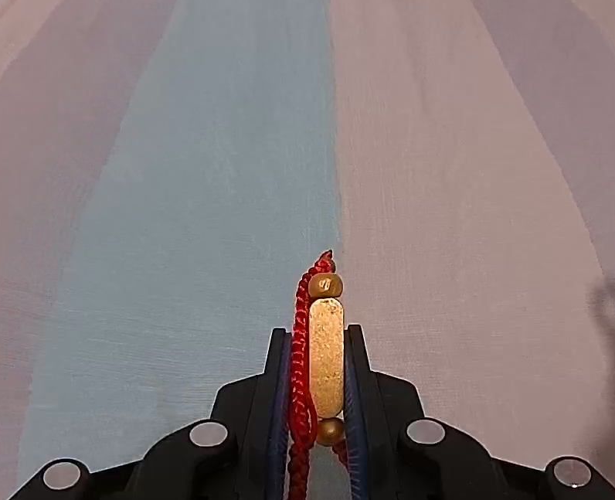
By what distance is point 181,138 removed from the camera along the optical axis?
0.948 feet

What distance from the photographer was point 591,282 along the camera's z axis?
229mm

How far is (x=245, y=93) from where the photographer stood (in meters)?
0.316

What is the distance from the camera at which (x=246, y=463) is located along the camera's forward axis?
0.251 ft

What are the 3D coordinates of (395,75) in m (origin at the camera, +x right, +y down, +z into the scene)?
(0.065, -0.130, 0.334)

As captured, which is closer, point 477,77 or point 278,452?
point 278,452

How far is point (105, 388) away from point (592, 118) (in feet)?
1.245

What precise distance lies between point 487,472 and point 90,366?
0.187 meters

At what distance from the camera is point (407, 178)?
273mm

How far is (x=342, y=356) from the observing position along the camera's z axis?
11.0 cm

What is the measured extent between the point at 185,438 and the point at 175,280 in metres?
0.159

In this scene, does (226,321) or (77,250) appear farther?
(77,250)

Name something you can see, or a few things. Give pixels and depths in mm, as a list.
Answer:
- bed sheet (240, 96): 315 mm

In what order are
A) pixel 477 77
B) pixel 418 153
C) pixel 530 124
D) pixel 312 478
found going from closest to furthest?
pixel 312 478, pixel 418 153, pixel 530 124, pixel 477 77

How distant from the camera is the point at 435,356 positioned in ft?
0.681

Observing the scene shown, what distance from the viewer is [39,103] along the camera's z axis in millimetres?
315

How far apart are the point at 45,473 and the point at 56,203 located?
0.746 ft

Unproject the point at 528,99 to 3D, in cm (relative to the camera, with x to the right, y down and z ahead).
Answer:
(17.1, -11.6, 32.8)
